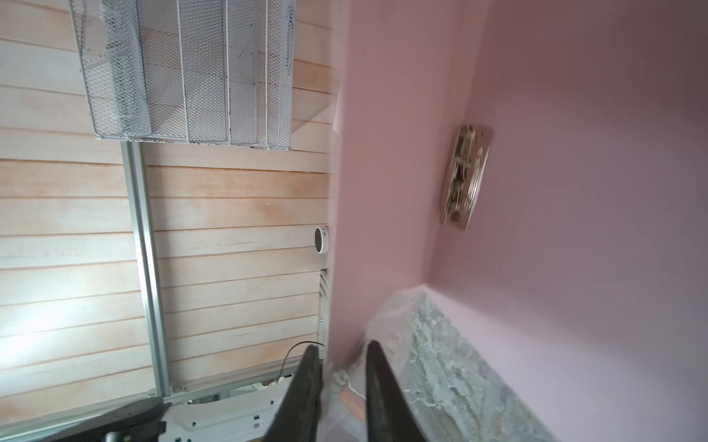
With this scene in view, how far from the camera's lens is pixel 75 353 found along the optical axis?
575 millimetres

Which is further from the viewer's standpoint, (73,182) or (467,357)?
(73,182)

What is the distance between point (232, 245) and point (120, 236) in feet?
0.747

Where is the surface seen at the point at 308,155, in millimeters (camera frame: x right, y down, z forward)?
(-74, -148, 642)

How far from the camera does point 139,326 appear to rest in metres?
0.609

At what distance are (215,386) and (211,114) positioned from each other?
2.266 ft

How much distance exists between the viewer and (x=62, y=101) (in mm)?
453

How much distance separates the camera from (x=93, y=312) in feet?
1.855

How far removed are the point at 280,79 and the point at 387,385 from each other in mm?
512

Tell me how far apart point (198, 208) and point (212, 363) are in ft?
1.412

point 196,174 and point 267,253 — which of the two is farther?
point 267,253

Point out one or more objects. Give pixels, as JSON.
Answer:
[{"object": "silver clip", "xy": [465, 176]}]

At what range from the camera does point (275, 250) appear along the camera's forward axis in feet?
2.238

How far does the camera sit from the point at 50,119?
454mm

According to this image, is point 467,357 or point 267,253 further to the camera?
point 267,253

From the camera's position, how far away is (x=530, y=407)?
0.214 meters

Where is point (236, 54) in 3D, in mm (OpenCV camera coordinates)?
(-201, -310, 502)

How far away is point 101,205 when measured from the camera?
0.516 m
